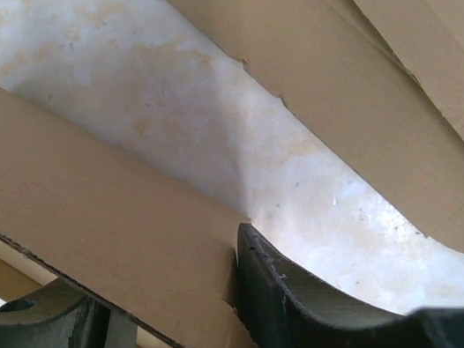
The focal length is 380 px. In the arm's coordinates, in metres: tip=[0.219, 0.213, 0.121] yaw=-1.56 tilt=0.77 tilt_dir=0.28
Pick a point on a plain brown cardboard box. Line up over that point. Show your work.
Plain brown cardboard box: pixel (274, 11)
Where the gripper would land: (235, 188)
Offset right in the image ≈ 0.024 m
Offset up in the image ≈ 0.108 m
Image right, in the arm's axes = (cos(yaw), sin(yaw)) = (cos(-1.56), sin(-1.56)) = (0.011, -1.000)
Image up, in the arm's axes = (-sin(yaw), cos(yaw)) = (1.000, 0.011)
Move = offset right × image right + offset up × image up = 0.024 × (0.011, -1.000) + 0.108 × (1.000, 0.011) = (0.108, -0.023) m
Goal = tip + move = (0.219, 0.213) + (0.108, -0.023) = (0.327, 0.190) m
Distance to move = √(0.108² + (-0.023)²) = 0.110 m
Lined up to begin with (within 0.02 m)? 0.110 ≥ 0.02, so no
